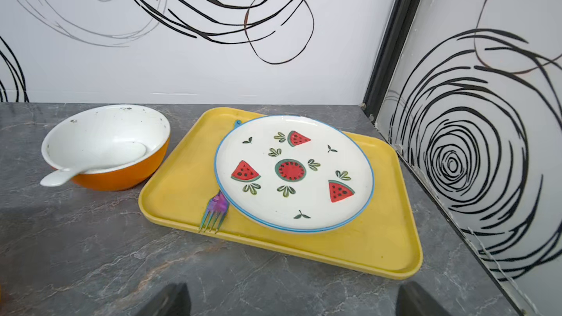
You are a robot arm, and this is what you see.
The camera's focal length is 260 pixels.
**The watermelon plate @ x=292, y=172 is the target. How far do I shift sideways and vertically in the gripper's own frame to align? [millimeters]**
Move 2 mm left and 95 mm down.

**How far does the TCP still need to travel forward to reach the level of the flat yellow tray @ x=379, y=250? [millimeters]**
145 mm along the approach axis.

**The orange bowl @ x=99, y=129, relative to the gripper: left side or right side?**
Going by the photo, left.

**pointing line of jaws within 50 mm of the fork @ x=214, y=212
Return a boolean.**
False

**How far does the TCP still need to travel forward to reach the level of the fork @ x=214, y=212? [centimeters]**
That'd be 16.4 cm.

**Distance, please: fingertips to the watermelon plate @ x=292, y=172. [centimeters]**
The watermelon plate @ x=292, y=172 is 25.1 cm away.

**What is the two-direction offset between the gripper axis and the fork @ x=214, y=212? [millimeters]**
Move the gripper 88 mm left and 102 mm down.

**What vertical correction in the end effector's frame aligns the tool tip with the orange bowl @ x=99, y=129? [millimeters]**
Shift 36 mm down.

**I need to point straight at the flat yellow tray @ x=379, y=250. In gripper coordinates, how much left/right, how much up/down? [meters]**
Shift 0.092 m right and 0.132 m down.

